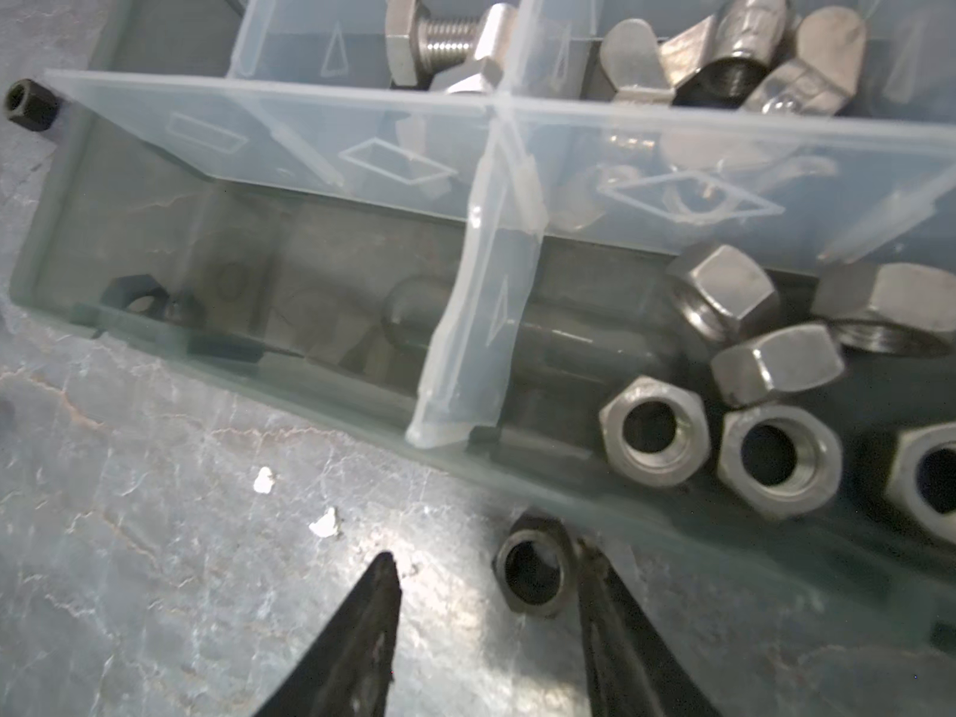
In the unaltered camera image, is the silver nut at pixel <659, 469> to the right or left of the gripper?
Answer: right
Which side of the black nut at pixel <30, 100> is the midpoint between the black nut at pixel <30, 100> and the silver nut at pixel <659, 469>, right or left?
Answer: right
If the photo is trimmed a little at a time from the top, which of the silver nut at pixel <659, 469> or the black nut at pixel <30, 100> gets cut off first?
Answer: the black nut
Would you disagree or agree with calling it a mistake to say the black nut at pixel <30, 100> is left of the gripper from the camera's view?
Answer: disagree
